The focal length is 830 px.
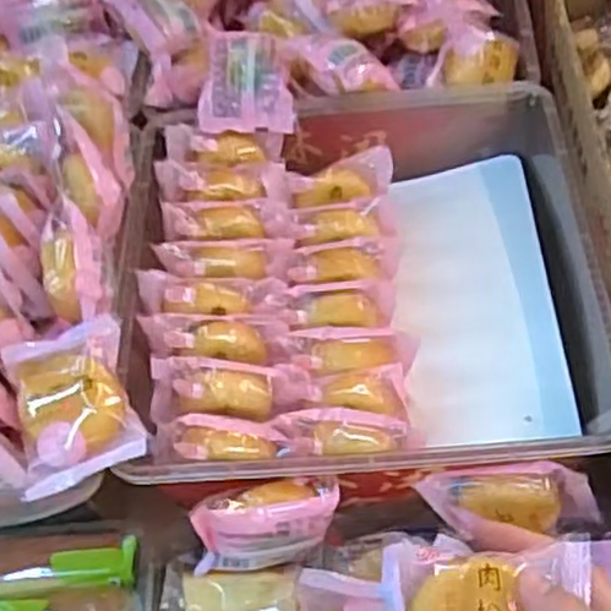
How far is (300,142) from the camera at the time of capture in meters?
0.653

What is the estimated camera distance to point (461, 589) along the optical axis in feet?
1.072

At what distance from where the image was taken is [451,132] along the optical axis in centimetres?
65.3

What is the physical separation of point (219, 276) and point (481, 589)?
0.287 m

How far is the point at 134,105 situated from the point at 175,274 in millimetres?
170

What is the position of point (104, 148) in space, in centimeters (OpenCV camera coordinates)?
(-12.8, -9.9, 54.7)

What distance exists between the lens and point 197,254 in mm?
547

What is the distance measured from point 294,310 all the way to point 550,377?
16.8 cm

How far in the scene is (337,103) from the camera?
63.2cm

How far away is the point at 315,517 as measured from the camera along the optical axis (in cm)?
45.7

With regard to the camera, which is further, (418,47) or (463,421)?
(418,47)

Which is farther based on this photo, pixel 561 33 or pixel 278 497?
pixel 561 33

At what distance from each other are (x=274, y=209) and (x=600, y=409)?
0.248m

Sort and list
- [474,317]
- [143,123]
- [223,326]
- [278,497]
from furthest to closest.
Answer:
[143,123]
[474,317]
[223,326]
[278,497]

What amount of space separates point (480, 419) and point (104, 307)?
23.9 cm

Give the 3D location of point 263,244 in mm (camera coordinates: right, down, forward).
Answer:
(-27, -40, 553)

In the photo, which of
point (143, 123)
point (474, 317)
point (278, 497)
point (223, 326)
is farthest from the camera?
point (143, 123)

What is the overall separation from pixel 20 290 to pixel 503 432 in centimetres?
30.9

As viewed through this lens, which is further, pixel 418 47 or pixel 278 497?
pixel 418 47

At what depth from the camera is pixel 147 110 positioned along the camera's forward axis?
0.637 m

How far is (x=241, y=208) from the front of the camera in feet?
1.894

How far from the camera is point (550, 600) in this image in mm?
313

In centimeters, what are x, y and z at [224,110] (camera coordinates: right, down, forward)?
(-5.8, -14.0, 61.6)
